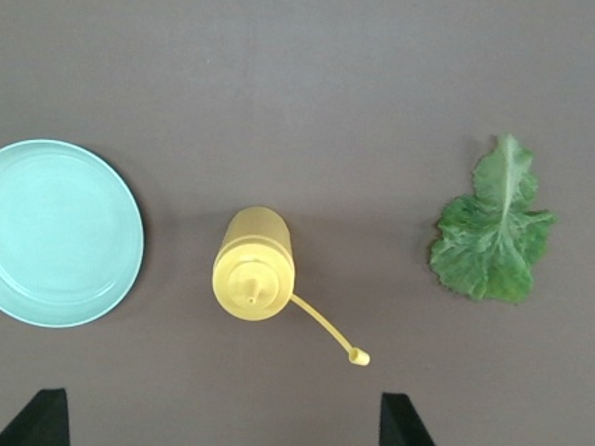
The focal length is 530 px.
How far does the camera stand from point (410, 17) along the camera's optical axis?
1.707 ft

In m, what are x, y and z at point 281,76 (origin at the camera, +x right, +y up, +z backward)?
(-0.017, 0.147, -0.528)

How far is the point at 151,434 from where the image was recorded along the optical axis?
0.60 m

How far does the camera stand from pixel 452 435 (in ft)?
1.99

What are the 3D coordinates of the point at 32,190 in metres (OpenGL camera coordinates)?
(-0.277, 0.035, -0.537)

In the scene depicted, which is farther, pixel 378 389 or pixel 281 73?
pixel 378 389

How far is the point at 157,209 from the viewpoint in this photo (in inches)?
21.72

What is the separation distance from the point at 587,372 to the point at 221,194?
0.44m

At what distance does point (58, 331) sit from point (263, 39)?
38.6 cm

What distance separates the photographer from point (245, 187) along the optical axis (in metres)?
0.55

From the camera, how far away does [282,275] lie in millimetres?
401

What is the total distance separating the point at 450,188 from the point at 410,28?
0.17 meters

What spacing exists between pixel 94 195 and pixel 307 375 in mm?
300

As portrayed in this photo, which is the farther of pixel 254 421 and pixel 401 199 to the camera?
pixel 254 421

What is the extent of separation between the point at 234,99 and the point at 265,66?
45mm

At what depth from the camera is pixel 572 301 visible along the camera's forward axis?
58.0 centimetres

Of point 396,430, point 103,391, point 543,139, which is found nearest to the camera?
point 396,430

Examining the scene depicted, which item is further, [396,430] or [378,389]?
[378,389]

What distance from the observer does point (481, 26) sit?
523 millimetres

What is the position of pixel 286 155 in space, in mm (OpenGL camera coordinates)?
(-12, 69, -544)

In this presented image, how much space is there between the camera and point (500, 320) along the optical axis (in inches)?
22.94

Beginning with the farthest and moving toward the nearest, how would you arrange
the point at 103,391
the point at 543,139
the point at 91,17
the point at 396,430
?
the point at 103,391, the point at 543,139, the point at 91,17, the point at 396,430

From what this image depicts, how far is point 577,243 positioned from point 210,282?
38.6 centimetres
